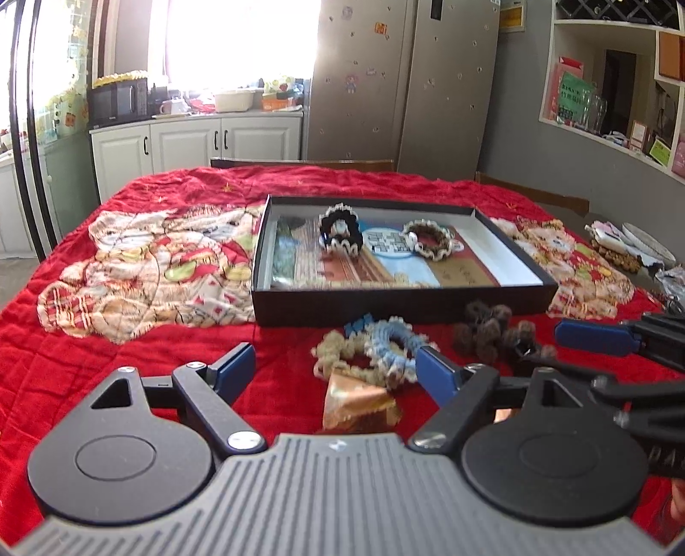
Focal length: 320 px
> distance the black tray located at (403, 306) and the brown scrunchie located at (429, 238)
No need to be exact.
~18 centimetres
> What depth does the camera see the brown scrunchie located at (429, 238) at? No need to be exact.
~42 centimetres
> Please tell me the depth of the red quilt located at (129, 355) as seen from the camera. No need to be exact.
~22 centimetres
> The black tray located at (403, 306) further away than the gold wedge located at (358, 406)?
Yes
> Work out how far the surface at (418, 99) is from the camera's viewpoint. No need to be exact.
~132 centimetres
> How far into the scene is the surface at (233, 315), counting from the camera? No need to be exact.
~27 centimetres
